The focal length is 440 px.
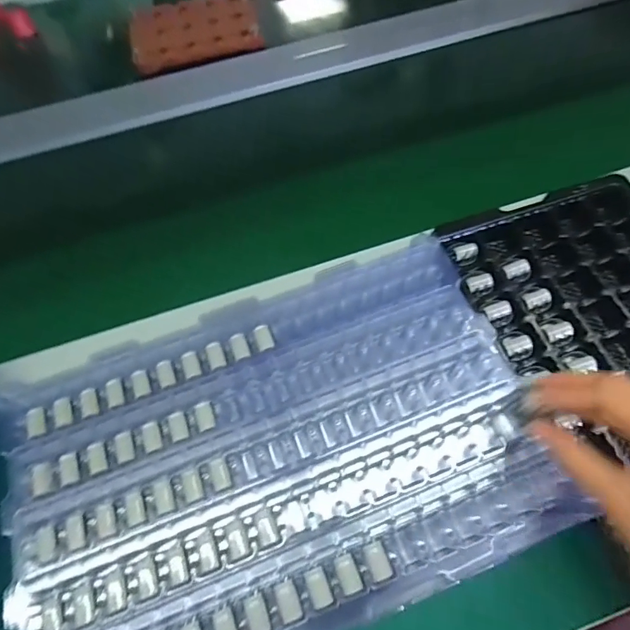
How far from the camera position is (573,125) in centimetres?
69.7

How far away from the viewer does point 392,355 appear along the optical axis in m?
0.344

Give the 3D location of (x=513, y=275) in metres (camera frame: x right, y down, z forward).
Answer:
(0.179, -0.036, 0.398)

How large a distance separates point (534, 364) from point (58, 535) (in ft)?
1.218

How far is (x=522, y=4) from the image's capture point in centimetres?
98.8

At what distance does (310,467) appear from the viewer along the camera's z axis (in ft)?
1.021

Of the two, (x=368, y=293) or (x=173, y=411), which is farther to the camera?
(x=368, y=293)

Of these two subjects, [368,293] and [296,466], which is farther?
[368,293]

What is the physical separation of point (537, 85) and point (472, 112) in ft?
0.534

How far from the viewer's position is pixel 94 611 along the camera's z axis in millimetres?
275

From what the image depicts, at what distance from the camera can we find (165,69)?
62.8 cm

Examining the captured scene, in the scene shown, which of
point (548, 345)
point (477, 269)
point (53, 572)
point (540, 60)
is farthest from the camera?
point (540, 60)

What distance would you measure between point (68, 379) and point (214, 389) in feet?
0.377

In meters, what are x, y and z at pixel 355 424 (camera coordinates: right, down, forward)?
(0.029, 0.079, 0.323)

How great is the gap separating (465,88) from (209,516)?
1.213 meters

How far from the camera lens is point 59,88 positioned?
861 mm

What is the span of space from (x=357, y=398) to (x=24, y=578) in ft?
0.793

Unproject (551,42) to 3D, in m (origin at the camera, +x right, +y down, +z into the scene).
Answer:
(0.569, -0.655, 1.048)

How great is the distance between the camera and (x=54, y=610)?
0.907ft

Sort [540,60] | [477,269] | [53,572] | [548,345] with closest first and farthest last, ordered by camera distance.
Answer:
[53,572]
[548,345]
[477,269]
[540,60]

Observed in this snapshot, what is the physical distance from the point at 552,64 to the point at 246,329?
114.3 centimetres

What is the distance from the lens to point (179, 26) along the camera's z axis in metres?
0.661

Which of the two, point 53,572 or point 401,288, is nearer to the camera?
point 53,572
